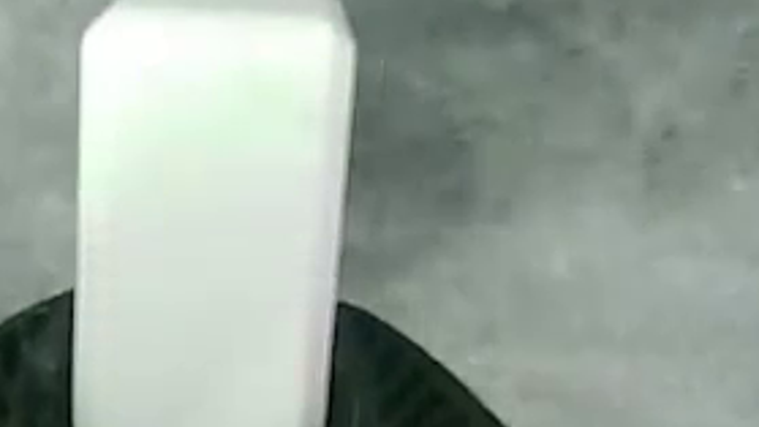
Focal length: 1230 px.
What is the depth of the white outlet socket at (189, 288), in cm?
11.0
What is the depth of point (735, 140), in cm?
14.8
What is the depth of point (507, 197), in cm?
15.2
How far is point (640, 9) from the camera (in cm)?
14.2
